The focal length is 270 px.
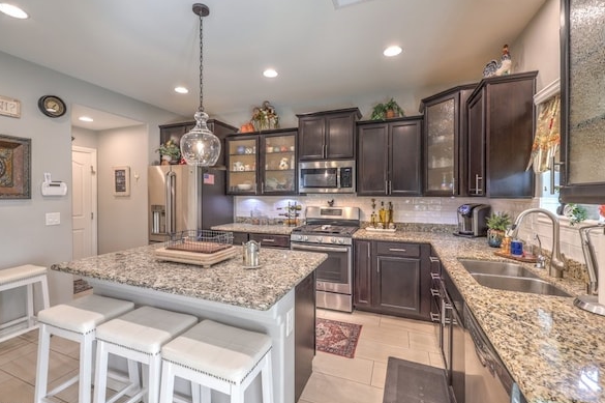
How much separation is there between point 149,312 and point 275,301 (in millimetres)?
920

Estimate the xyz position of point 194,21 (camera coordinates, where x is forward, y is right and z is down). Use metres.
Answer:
(2.09, -0.85, -1.42)

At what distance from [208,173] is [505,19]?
358 cm

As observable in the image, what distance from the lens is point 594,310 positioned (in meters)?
1.20

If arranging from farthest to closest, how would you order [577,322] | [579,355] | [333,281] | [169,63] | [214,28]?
1. [333,281]
2. [169,63]
3. [214,28]
4. [577,322]
5. [579,355]

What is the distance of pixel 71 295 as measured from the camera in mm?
3164

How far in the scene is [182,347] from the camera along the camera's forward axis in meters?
1.25

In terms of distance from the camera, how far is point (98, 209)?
447 centimetres

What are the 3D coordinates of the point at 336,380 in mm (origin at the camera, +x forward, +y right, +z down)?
(2113, 259, 1385)

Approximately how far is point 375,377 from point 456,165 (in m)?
2.15

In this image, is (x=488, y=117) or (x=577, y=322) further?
(x=488, y=117)

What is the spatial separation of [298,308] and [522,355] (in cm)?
115

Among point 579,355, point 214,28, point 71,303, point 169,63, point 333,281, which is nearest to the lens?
point 579,355

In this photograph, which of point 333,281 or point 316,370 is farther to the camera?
point 333,281

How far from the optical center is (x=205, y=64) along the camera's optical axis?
2806 millimetres

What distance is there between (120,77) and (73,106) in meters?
0.71

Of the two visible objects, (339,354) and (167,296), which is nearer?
(167,296)

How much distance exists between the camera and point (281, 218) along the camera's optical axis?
4304 mm

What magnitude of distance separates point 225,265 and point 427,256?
2226 millimetres

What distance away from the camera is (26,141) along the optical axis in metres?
2.69

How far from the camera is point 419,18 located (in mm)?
2122

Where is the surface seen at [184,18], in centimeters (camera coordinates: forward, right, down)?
(204, -91, -141)

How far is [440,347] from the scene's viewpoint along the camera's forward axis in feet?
8.14
